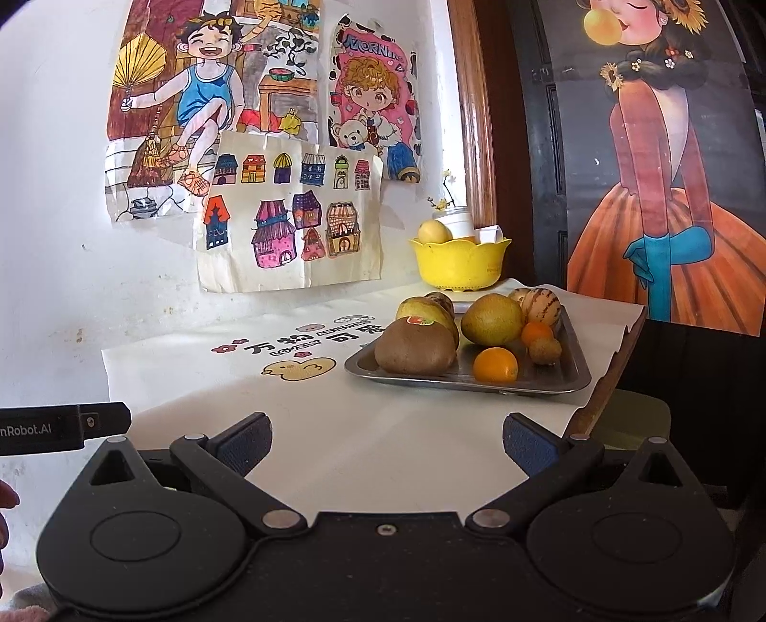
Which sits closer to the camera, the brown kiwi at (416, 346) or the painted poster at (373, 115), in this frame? The brown kiwi is in front.
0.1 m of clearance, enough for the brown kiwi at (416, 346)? yes
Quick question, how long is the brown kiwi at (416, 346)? Probably 0.065 m.
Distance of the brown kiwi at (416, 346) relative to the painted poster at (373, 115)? Roughly 0.589 m in a straight line.
